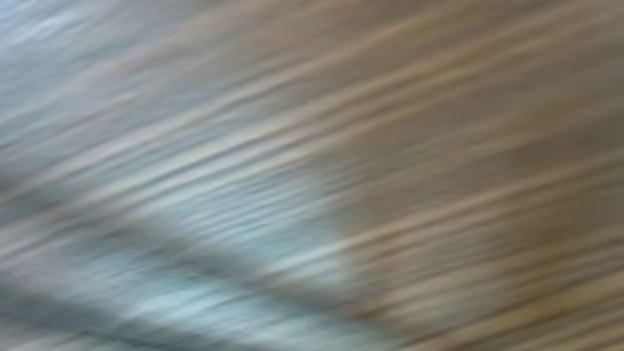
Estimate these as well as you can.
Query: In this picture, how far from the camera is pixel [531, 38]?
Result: ~2.8 in.
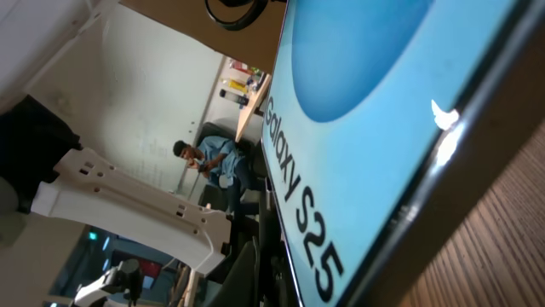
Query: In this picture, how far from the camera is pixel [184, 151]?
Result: ~101.5 in.
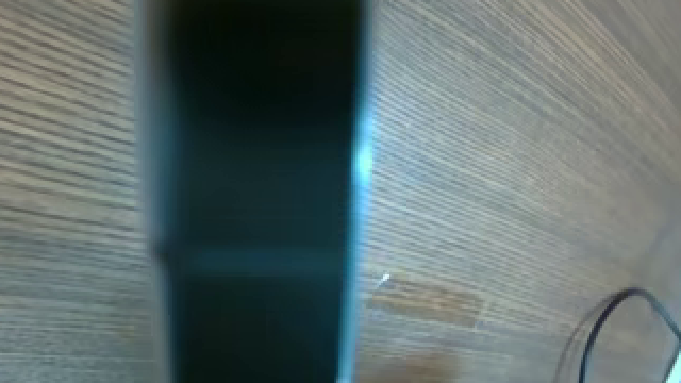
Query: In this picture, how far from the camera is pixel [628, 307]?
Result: ~19.1 in.
